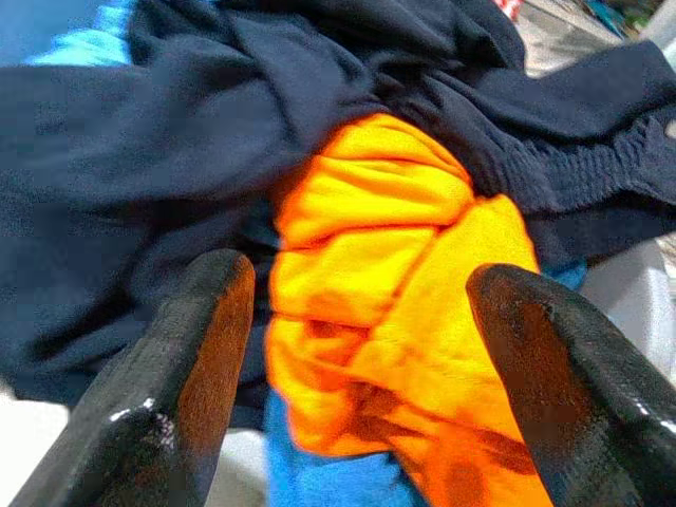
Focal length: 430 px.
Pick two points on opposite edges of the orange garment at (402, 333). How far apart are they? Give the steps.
Real size ~ 15.5 cm
Opposite edges: (390, 116), (411, 476)
Apparent size = sqrt((411 - 390)**2 + (476 - 116)**2) = 361 px
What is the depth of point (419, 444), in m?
0.147
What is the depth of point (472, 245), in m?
0.183
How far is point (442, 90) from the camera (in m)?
0.245
